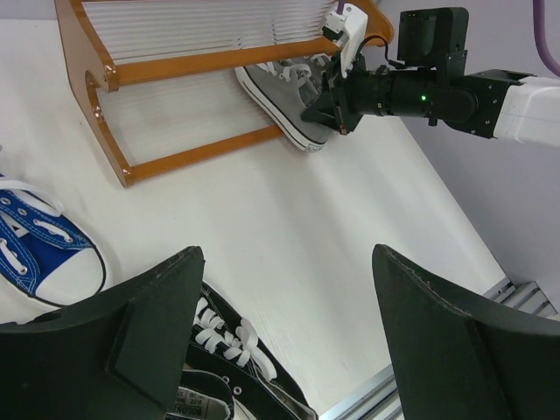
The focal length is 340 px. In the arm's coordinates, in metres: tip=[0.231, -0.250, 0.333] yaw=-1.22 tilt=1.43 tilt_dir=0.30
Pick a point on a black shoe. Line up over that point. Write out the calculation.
Black shoe: at (226, 347)
Spot straight below the gripper: (185, 357)
Error right in the image ≈ 0.030 m
Error up in the image ≈ 0.002 m
Image right, in the arm's axes = (cos(yaw), sin(yaw)) = (cos(-1.22), sin(-1.22)) = (0.344, -0.939)
Image up, in the arm's axes = (-sin(yaw), cos(yaw)) = (0.939, 0.344)
Move = error right * image right + error up * image up = 0.030 * (0.344, -0.939) + 0.002 * (0.939, 0.344) = (0.012, -0.027) m
New position = tip + move = (0.231, -0.250) + (0.012, -0.027) = (0.243, -0.277) m
Distance to move = sqrt(0.012^2 + (-0.027)^2) = 0.030 m
Lined up before moving (within 0.02 m)? 0.030 >= 0.02, so no
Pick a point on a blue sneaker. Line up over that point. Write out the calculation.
Blue sneaker: at (53, 267)
Spot straight below the gripper: (185, 357)
Error right in the image ≈ -0.154 m
Error up in the image ≈ 0.071 m
Image right, in the arm's axes = (cos(yaw), sin(yaw)) = (cos(-1.22), sin(-1.22)) = (0.344, -0.939)
Image up, in the arm's axes = (-sin(yaw), cos(yaw)) = (0.939, 0.344)
Move = error right * image right + error up * image up = -0.154 * (0.344, -0.939) + 0.071 * (0.939, 0.344) = (0.014, 0.169) m
New position = tip + move = (0.231, -0.250) + (0.014, 0.169) = (0.245, -0.081) m
Distance to move = sqrt(0.014^2 + 0.169^2) = 0.170 m
Lined up before moving (within 0.02 m)? 0.170 >= 0.02, so no
